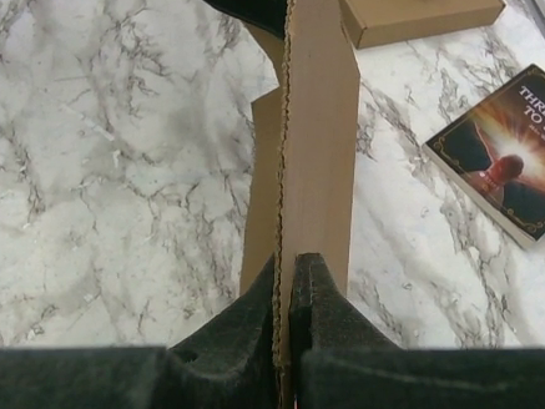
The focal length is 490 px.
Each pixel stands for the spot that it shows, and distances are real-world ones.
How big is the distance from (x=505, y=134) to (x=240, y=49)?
30.2 cm

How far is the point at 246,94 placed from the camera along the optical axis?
50.6 centimetres

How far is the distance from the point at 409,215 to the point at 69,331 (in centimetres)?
30.8

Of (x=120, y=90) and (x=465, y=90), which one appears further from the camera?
(x=465, y=90)

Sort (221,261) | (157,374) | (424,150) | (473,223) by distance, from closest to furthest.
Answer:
(157,374)
(221,261)
(473,223)
(424,150)

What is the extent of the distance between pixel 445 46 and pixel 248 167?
29.8 cm

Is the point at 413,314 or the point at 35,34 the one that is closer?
the point at 413,314

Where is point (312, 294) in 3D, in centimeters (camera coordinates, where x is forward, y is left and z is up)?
(10.5, -0.9, -1.9)

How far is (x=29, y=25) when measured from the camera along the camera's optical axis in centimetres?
51.5

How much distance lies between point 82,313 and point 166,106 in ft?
0.682

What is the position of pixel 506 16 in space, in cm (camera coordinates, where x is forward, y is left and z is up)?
(61.3, -30.7, 24.7)

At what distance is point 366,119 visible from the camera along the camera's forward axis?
1.669 feet

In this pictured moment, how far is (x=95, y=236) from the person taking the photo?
0.422m

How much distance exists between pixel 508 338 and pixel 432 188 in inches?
6.15

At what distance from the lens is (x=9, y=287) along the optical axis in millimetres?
396

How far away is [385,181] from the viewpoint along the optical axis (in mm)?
477

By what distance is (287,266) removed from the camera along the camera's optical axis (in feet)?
0.397

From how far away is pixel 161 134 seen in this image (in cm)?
47.3

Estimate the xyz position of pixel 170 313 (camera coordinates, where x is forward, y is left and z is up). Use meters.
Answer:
(0.399, 0.080, -0.086)

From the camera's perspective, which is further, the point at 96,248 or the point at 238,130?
the point at 238,130

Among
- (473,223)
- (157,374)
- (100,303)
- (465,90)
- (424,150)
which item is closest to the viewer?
(157,374)

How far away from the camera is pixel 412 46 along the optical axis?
1.858 feet

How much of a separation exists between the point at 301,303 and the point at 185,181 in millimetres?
366
